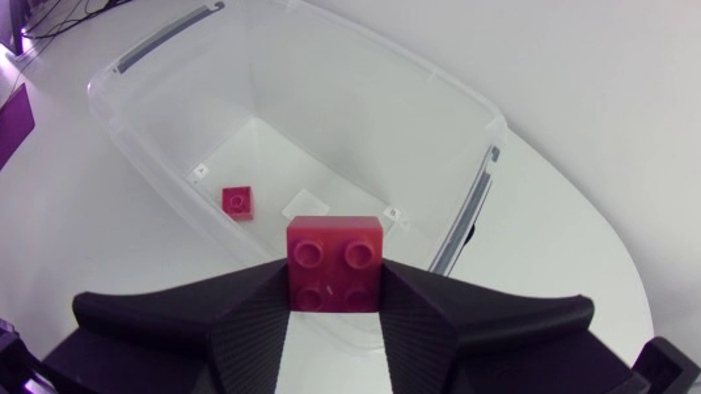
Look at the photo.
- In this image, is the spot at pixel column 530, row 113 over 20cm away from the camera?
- Yes
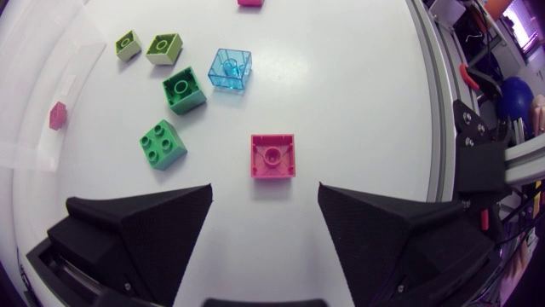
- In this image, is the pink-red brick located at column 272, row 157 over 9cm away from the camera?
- Yes
